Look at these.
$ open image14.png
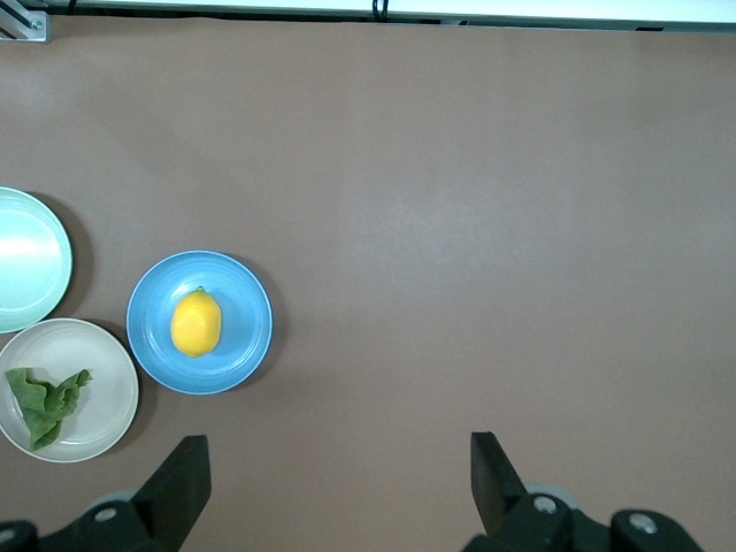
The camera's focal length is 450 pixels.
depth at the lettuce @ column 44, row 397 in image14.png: 0.589m.
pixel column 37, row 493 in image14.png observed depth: 0.625m.
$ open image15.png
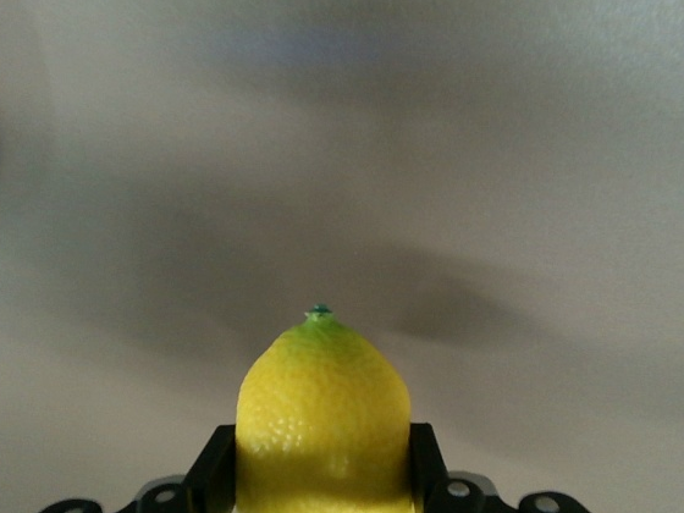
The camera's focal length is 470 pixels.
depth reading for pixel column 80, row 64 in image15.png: 0.197m.
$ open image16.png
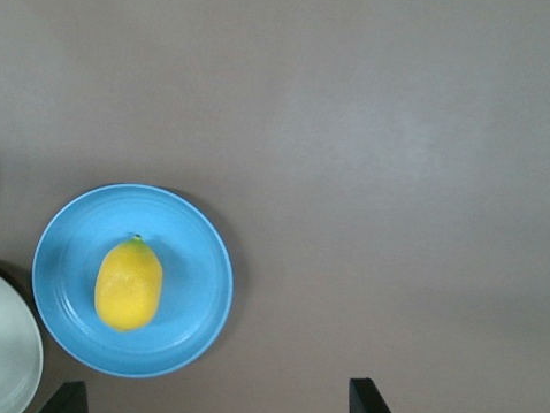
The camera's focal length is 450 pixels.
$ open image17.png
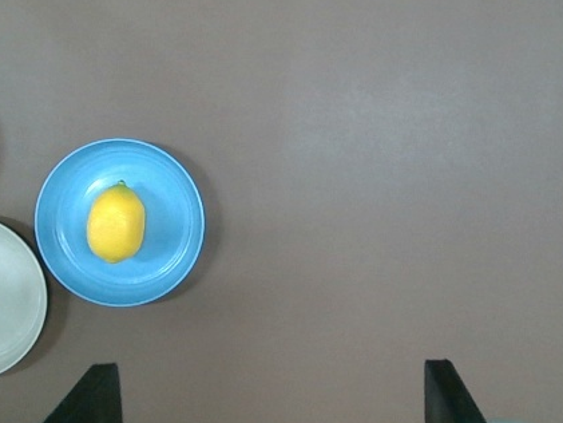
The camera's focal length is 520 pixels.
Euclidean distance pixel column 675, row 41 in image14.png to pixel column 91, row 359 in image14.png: 0.944m.
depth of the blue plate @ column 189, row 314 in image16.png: 0.453m.
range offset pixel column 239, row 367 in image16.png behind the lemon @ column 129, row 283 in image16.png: 0.083m.
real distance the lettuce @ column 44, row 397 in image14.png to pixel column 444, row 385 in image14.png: 0.543m.
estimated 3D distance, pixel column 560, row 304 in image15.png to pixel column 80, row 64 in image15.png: 0.217m.
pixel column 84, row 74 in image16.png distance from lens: 0.433m.
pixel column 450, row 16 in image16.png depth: 0.452m.
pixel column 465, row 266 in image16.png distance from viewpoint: 0.477m.
